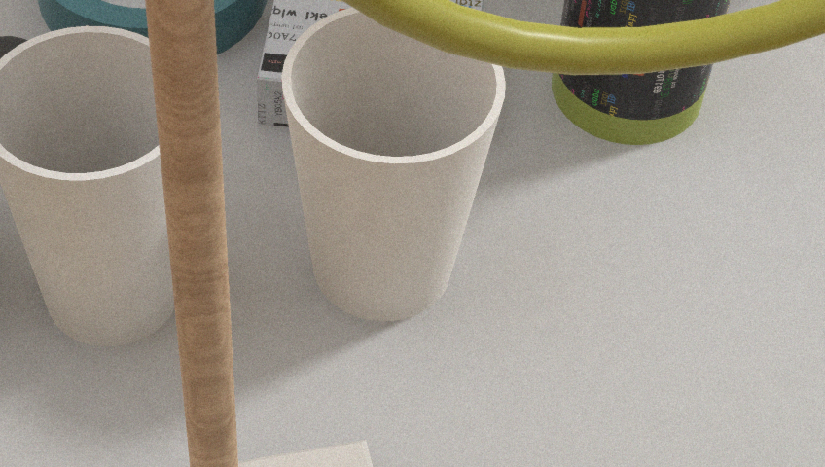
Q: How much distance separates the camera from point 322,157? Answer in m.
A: 0.547 m
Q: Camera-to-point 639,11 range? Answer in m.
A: 0.628 m
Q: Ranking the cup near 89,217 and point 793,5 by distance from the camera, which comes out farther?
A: the cup near 89,217
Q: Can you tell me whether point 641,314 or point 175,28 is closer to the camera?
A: point 175,28
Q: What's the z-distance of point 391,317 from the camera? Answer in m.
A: 0.619 m
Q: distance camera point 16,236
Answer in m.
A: 0.637 m
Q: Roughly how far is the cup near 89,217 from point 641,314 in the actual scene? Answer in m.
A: 0.214 m
